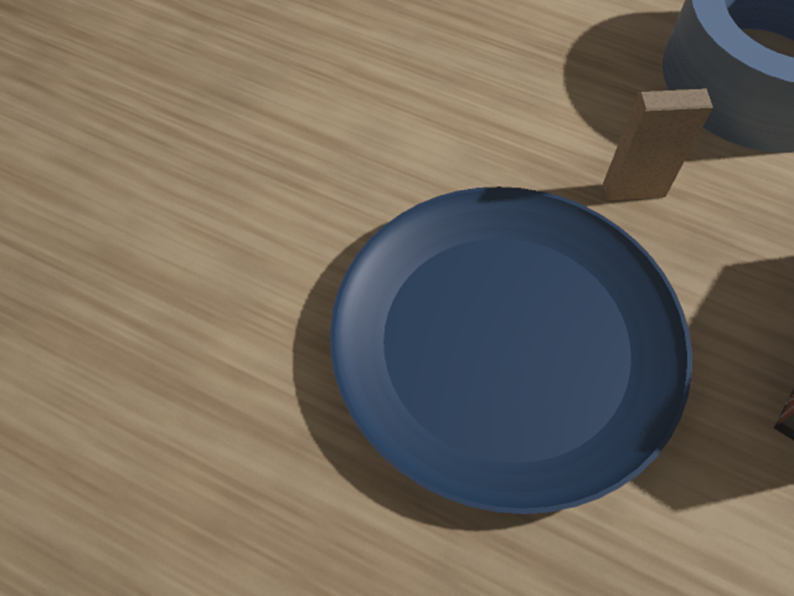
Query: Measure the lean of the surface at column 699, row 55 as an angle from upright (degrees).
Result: 0°.
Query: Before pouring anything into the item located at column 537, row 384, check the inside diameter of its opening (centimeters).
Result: 15cm.
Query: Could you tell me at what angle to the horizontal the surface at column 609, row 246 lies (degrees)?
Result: 27°.
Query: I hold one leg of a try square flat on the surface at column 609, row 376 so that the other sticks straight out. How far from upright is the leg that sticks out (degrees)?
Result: 0°.
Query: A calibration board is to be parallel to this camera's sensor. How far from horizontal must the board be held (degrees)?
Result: 29°.
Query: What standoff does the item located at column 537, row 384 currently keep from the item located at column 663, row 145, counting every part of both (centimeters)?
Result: 2cm.
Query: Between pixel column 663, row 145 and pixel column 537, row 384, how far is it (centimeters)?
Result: 12cm.
